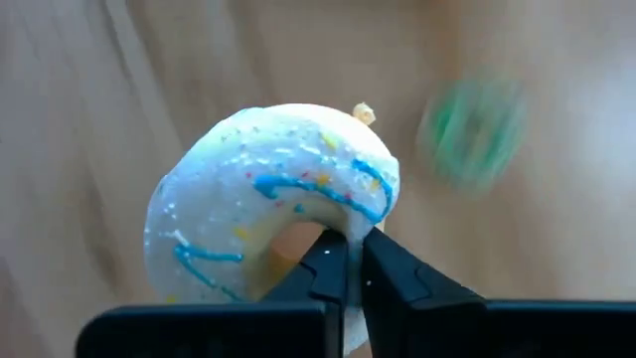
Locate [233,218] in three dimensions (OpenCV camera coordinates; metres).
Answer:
(-0.026, 0.011, 0.093)

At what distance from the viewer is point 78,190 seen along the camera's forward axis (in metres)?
0.154

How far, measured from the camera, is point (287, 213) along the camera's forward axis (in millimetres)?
96

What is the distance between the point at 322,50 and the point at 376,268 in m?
0.125

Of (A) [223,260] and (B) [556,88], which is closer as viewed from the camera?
(A) [223,260]

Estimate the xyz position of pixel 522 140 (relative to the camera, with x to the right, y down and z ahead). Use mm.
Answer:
(108, -21, 172)

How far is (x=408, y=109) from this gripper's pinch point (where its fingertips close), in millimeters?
88

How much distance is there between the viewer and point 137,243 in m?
0.155

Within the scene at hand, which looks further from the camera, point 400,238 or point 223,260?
point 400,238

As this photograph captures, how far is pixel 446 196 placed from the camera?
0.168 m

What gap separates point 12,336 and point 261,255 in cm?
14.6

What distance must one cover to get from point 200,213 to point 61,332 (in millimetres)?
124

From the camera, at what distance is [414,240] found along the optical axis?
167 mm

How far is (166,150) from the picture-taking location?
15.7 centimetres

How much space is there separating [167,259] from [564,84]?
0.211 meters

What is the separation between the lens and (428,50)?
169mm

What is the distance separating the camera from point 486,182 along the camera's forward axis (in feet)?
0.557

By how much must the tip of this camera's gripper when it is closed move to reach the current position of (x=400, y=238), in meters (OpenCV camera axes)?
(0.030, 0.011, 0.057)

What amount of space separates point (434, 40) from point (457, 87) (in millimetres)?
28

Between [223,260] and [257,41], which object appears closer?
[223,260]

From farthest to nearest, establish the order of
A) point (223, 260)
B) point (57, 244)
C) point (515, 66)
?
1. point (515, 66)
2. point (57, 244)
3. point (223, 260)

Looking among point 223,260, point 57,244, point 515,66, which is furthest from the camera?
point 515,66

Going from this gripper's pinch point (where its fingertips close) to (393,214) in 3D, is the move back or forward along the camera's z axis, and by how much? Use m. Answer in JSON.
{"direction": "forward", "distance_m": 0.057}

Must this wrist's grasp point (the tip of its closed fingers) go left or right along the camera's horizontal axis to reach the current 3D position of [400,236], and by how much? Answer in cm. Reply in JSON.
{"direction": "right", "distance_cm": 3.0}

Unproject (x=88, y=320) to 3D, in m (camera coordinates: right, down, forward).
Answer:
(-0.112, 0.067, 0.153)

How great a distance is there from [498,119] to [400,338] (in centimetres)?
14.9

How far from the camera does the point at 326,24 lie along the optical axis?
165 millimetres
